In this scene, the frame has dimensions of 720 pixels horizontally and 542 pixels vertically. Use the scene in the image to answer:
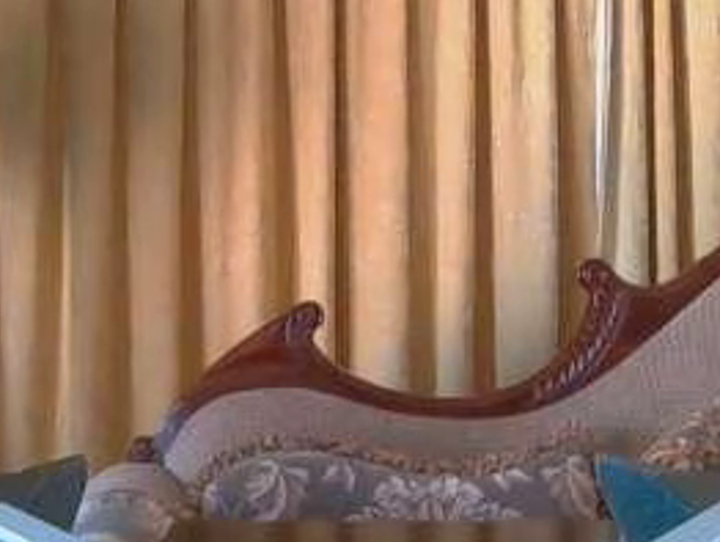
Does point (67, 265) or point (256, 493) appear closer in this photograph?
point (256, 493)

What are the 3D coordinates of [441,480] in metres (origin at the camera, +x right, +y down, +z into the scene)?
(0.136, 0.356, 1.877)

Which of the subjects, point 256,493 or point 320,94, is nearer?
point 256,493

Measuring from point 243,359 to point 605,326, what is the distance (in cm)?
70.2

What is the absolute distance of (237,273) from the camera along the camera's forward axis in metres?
2.60

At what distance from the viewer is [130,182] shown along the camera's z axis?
2.60m

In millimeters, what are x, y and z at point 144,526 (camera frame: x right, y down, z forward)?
(-332, 391, 1657)

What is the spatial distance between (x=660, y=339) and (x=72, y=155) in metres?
1.41

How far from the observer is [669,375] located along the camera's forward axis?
206.9 centimetres

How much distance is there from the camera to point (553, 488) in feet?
6.13

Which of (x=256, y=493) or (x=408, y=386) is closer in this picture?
(x=256, y=493)

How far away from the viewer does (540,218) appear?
8.518 ft

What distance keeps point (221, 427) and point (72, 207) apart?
34.01 inches

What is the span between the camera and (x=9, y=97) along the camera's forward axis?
2.56 meters

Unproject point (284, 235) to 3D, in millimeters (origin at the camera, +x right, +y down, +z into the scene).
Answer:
(-185, -87, 2621)

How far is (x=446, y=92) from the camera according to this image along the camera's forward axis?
258.7cm

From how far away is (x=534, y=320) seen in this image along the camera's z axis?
2625mm

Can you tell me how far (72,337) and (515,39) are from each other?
1287mm

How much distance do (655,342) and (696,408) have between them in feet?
0.51

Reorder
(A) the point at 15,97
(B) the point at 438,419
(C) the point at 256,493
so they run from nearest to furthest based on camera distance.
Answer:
(C) the point at 256,493, (B) the point at 438,419, (A) the point at 15,97

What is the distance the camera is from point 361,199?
8.522 ft

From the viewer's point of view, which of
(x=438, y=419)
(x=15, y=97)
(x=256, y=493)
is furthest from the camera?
(x=15, y=97)

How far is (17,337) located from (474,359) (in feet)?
3.64
